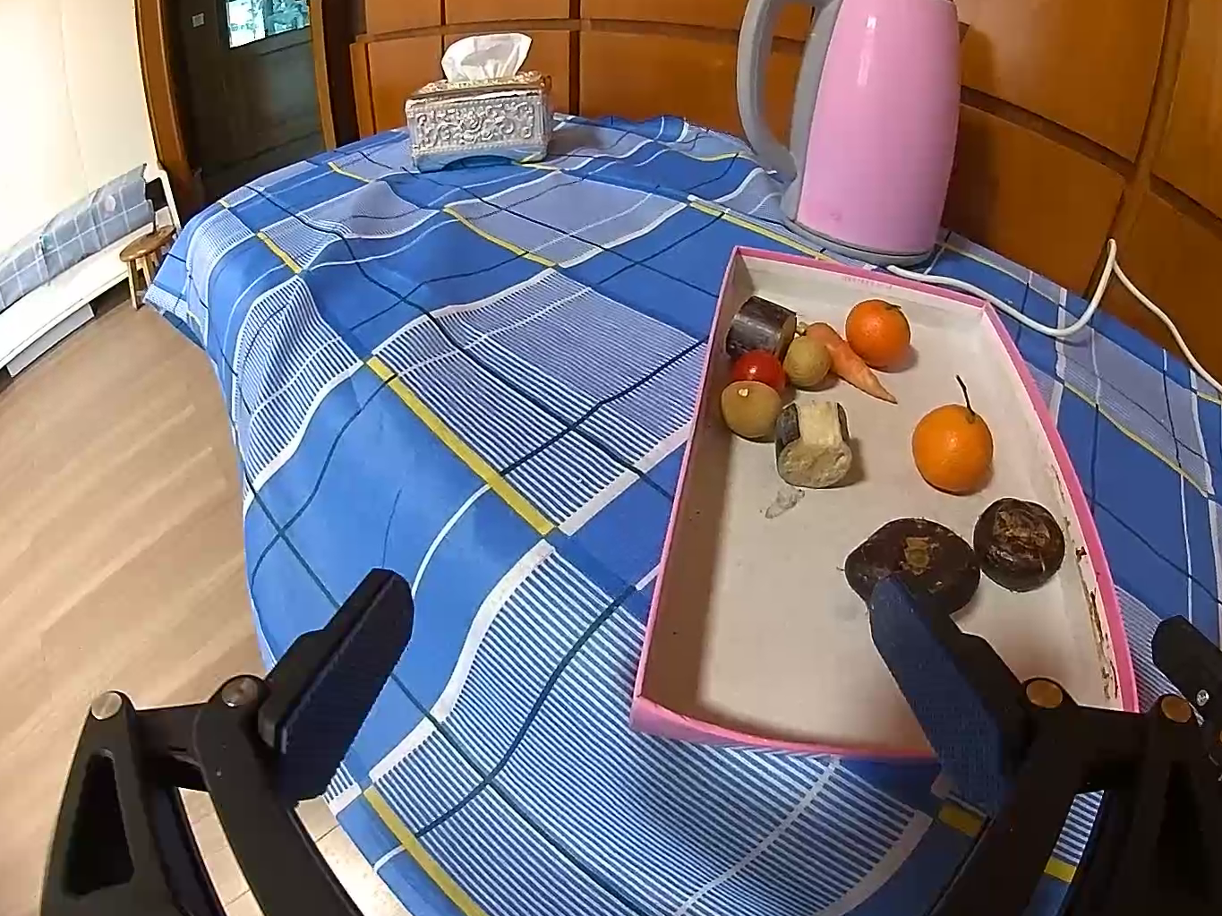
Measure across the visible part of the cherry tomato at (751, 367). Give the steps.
True size ≈ 2.7 cm
Opposite edges: (731, 364), (784, 373)
Size in pixels = √((784 - 731)² + (373 - 364)²) = 54 px
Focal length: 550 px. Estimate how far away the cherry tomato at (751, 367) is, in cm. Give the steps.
Depth = focal length · true size / size in pixels = 550 · 2.7 / 54 = 27.5 cm
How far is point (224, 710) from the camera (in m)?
0.056
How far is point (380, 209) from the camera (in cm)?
47.2
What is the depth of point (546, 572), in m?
0.200
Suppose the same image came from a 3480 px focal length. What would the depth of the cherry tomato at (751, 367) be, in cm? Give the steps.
Depth = focal length · true size / size in pixels = 3480 · 2.7 / 54 = 174.0 cm
